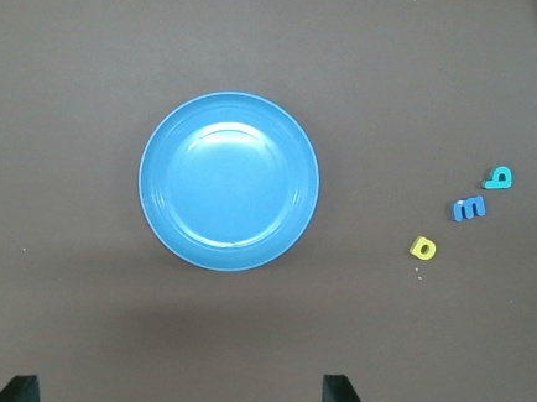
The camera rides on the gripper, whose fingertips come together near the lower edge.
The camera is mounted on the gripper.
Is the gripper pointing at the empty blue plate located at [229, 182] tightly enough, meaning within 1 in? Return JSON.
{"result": false}
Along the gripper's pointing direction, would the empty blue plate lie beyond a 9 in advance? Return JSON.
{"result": true}
